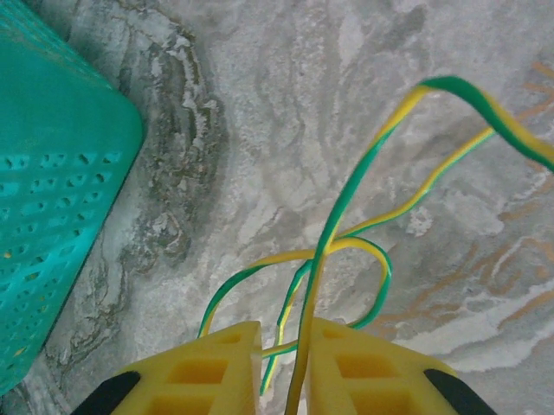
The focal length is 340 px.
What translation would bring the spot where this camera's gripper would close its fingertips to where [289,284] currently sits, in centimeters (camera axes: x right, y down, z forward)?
(0.3, -0.6, 3.5)

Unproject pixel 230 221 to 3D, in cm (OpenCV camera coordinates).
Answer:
(-2.0, 0.6, 14.0)

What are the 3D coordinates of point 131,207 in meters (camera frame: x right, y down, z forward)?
(-0.073, 0.000, 0.168)

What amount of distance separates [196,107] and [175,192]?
0.039 metres

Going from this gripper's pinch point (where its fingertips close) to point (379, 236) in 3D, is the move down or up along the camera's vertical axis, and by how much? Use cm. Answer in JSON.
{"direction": "up", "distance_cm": 2.6}

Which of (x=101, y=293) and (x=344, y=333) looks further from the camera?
(x=101, y=293)

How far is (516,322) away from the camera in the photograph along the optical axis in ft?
0.311

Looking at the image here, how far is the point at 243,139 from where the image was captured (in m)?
0.134

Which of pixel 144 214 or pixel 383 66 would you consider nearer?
pixel 383 66

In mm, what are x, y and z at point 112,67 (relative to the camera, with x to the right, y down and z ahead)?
(-83, -70, 168)

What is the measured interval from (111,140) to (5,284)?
7.1 cm

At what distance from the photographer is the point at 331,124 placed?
0.384 ft

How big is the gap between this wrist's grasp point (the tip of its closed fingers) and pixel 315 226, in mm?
42

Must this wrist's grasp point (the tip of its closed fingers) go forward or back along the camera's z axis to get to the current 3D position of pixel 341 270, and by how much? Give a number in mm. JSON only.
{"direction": "forward", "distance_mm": 25}

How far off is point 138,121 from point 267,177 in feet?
0.221

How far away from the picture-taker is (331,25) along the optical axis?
0.115 m

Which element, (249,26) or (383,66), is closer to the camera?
(383,66)

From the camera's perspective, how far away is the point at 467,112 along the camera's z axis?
0.097 metres

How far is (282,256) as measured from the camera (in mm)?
129

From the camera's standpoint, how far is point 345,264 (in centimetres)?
11.7

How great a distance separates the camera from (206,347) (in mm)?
75

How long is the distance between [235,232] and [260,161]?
0.031 metres

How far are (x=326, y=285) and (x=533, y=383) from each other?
0.211ft

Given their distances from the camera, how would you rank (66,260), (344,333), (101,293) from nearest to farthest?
1. (344,333)
2. (66,260)
3. (101,293)

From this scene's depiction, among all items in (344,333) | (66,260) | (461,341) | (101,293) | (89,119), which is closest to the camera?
(344,333)

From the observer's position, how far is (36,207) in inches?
4.78

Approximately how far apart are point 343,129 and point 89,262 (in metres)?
0.156
